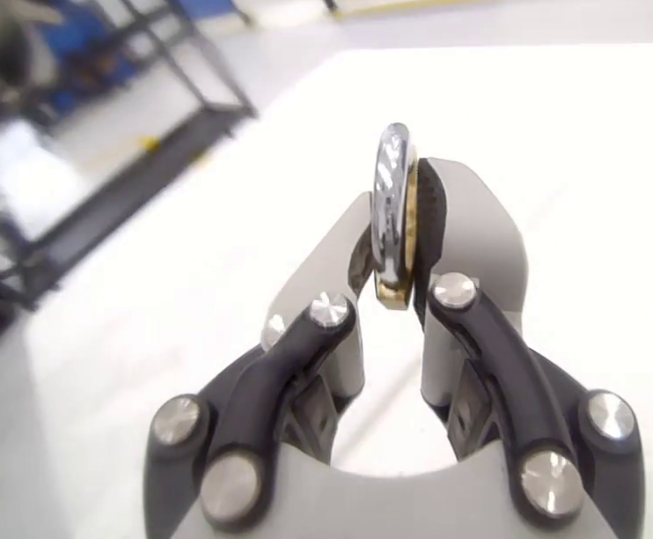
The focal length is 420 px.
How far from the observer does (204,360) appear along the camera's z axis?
37.6 centimetres

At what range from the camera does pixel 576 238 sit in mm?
255

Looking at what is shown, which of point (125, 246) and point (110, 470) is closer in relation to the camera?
point (110, 470)

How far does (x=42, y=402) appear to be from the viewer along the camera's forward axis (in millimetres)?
476

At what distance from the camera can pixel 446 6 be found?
2.044m

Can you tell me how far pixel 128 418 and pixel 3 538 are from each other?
0.136 m

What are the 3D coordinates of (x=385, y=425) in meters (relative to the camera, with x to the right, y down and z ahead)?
(0.034, 0.089, 0.257)

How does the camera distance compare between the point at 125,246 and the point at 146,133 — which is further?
the point at 146,133

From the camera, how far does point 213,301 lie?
418 millimetres

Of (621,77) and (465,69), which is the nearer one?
(621,77)

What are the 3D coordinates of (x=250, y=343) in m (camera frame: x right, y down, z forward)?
(-0.057, 0.055, 0.359)

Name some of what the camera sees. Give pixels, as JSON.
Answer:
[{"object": "lock", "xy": [392, 214]}]

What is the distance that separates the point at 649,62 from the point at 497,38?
5.302 ft

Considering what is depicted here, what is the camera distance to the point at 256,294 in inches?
15.37

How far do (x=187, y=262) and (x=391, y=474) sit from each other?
0.326 meters

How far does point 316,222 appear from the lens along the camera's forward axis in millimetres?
412

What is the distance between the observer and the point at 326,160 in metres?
0.478

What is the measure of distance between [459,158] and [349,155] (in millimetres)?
139
